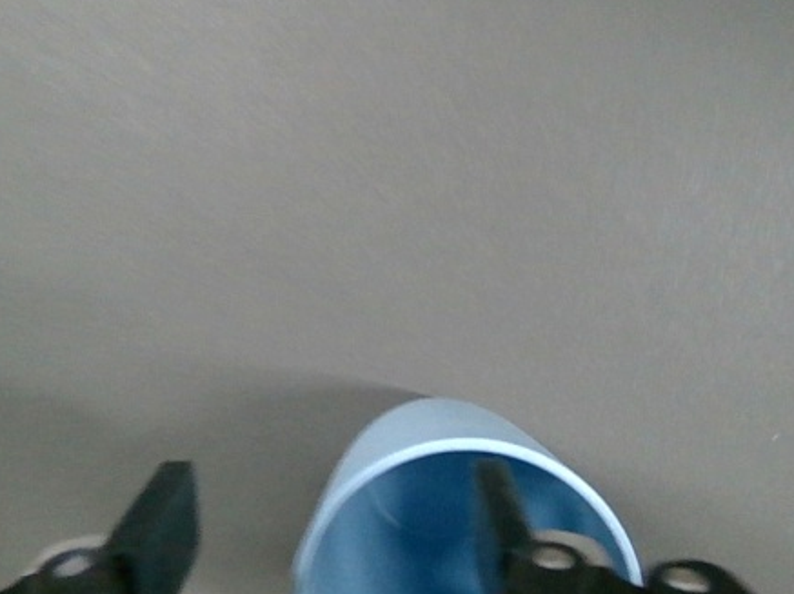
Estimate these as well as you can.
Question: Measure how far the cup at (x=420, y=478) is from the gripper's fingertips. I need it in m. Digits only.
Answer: 0.097

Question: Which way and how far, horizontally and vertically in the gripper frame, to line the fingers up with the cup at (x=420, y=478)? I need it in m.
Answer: right: 0.026, down: 0.026

